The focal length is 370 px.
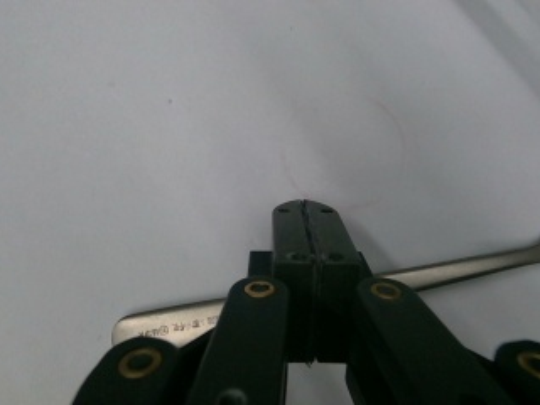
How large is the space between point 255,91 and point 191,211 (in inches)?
1.79

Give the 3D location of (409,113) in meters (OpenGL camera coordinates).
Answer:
(0.045, 0.029, -0.119)

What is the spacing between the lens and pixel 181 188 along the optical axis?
119mm

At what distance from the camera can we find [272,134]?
0.396 ft

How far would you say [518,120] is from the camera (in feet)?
0.382

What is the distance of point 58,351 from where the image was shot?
0.112m

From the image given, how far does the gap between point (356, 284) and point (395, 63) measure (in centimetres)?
8.4

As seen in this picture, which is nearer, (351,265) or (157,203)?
(351,265)

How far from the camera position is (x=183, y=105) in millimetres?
125

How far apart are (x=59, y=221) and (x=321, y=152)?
8.9 cm

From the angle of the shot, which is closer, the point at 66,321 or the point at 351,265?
the point at 351,265

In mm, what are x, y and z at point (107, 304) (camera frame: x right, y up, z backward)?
(-51, -32, -114)

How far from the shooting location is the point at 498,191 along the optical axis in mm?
113

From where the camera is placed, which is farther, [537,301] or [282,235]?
[537,301]

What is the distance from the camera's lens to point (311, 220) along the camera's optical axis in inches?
3.44

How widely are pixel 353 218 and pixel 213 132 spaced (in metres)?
0.053

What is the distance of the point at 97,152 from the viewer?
123 mm
